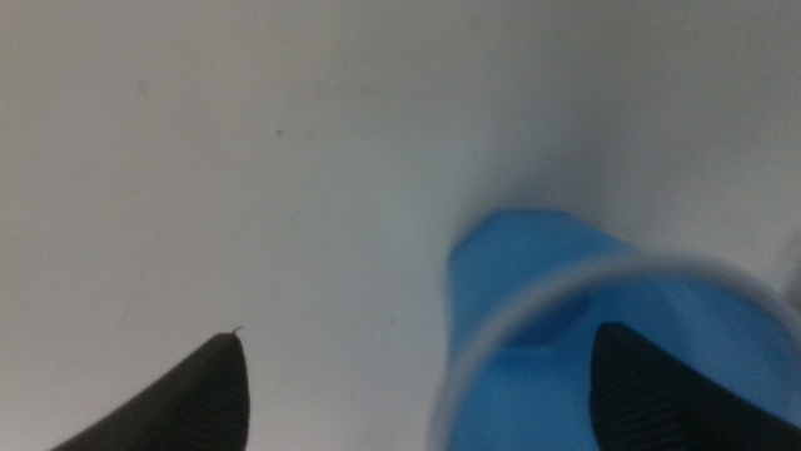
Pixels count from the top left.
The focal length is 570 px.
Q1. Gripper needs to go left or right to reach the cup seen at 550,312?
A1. right

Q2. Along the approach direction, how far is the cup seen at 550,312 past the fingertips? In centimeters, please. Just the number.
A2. 5.6

